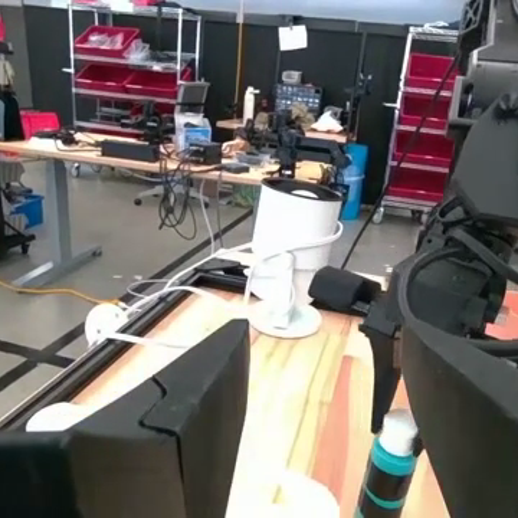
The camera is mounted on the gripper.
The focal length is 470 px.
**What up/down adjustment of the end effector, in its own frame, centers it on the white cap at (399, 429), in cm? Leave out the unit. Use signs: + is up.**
-12.1

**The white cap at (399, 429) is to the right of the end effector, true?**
Yes

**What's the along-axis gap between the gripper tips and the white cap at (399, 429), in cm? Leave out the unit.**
11.7

